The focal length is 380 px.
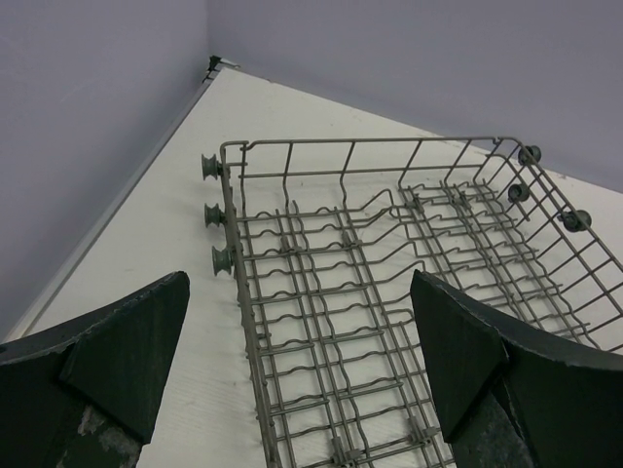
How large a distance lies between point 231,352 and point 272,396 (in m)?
0.061

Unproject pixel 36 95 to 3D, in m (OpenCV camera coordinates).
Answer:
(-0.255, -0.128, 0.340)

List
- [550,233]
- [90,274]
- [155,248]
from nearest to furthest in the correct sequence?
1. [90,274]
2. [155,248]
3. [550,233]

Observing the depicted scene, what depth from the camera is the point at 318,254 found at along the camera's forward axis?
1.579ft

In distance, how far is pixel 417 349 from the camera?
1.418 feet

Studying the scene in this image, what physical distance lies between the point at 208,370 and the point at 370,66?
54.0 centimetres

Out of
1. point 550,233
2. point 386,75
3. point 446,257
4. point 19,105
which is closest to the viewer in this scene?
point 19,105

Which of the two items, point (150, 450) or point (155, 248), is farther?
point (155, 248)

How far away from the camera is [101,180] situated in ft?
1.568

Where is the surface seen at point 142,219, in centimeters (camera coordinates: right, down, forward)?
(-21.4, -2.1, 46.3)

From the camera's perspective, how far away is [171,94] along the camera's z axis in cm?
58.9

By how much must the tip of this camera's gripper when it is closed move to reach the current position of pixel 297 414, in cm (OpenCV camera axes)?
(-1.1, 14.8, 21.8)

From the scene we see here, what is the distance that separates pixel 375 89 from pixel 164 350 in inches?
25.41

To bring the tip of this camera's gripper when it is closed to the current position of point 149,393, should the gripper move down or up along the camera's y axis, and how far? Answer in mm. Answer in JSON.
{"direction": "down", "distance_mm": 23}

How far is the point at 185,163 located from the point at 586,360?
534 mm

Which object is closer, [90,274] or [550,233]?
[90,274]

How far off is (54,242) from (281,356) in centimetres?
28.5

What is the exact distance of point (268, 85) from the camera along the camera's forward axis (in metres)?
0.676

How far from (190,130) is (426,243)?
38.6 cm

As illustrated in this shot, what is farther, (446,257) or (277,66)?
(277,66)

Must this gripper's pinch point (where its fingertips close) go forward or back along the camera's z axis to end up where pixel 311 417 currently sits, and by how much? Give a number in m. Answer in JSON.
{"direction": "forward", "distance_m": 0.219}

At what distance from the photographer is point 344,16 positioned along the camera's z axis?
595 mm

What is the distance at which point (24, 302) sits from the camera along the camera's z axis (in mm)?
389

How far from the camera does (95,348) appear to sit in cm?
8.7

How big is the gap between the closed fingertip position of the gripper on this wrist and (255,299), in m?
0.289

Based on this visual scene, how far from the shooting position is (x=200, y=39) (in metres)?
0.638

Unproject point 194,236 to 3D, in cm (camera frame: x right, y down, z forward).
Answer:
(-15.0, -0.1, 46.2)
